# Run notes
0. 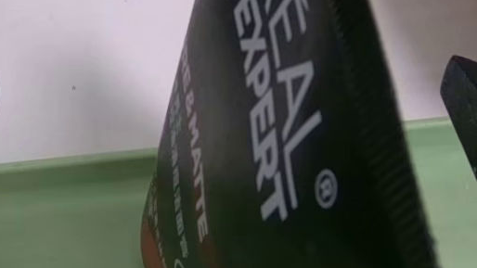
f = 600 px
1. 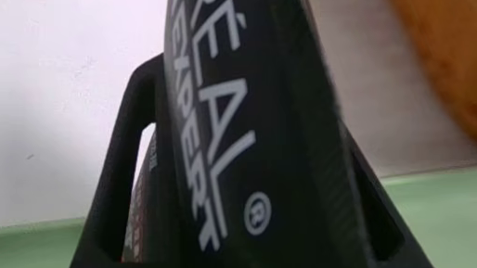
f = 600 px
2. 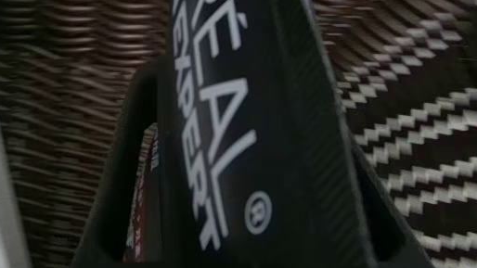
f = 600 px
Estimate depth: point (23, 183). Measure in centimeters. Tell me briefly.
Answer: About 21.1 cm from the camera.
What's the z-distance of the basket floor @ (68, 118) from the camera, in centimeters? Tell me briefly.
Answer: Depth: 22.5 cm.
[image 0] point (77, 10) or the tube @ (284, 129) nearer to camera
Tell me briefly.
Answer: Closer: the tube @ (284, 129)
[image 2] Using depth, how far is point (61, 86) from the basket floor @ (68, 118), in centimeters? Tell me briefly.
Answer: Roughly 1.3 cm.
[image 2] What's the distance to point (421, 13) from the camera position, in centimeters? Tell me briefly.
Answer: Approximately 20.5 cm.
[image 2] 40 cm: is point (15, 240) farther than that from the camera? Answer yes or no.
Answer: no
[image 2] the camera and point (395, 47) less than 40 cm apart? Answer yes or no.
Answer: yes
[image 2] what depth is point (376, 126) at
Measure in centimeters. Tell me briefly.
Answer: Roughly 23.2 cm from the viewpoint.
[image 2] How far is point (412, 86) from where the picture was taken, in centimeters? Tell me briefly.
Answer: Close to 21.7 cm.
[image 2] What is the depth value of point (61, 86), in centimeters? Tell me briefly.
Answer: The depth is 22.7 cm.
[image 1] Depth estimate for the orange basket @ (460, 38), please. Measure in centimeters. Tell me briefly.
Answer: Close to 23.7 cm.
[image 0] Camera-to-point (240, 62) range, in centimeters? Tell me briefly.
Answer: Approximately 8.2 cm.
